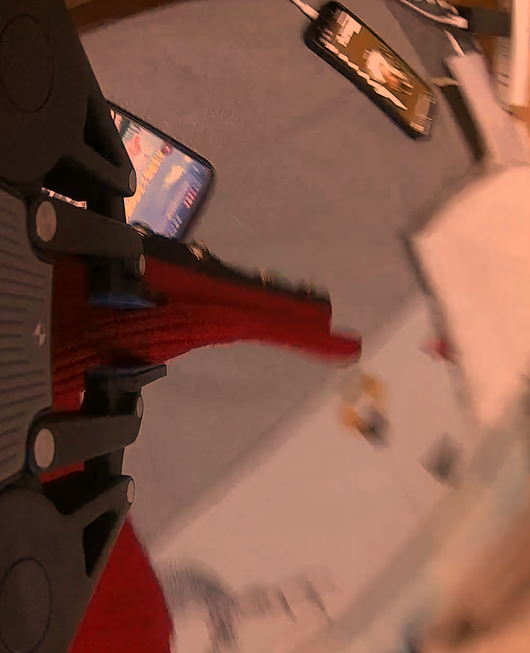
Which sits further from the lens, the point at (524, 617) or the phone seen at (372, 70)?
point at (524, 617)

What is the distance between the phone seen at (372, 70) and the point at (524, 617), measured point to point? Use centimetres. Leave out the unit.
85.6

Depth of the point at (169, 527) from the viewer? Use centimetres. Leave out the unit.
26.7

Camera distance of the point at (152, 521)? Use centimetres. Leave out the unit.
25.9

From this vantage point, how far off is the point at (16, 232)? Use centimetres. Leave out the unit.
5.2

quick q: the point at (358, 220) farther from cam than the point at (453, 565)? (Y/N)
N

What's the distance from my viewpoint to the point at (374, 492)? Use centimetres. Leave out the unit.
37.8

